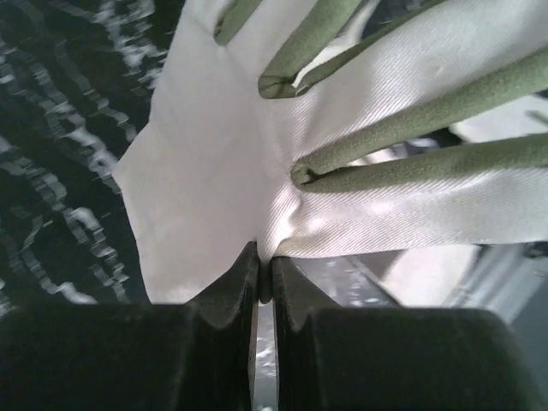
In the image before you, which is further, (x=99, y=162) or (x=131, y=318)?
(x=99, y=162)

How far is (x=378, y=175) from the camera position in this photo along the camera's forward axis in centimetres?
10.1

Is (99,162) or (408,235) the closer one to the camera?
(408,235)

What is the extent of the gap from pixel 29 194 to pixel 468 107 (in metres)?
0.363

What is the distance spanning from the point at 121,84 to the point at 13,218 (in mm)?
166

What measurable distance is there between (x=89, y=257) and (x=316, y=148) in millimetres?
302

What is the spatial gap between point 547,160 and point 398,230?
0.139ft

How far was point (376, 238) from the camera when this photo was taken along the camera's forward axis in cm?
11.3

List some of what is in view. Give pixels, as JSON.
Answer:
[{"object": "white cloth", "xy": [214, 171]}]

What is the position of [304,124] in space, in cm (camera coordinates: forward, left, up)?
(10.2, -1.1, 2.5)

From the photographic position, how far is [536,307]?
473mm

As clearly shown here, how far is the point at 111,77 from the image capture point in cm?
33.9

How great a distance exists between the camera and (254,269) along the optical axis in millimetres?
111

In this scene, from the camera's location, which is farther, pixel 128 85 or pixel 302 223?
pixel 128 85

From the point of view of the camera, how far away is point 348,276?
40.1 cm

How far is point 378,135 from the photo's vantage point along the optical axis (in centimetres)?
9.3

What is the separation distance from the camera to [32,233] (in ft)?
1.037

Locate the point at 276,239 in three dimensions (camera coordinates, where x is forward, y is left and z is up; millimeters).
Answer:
(127, -3, -12)
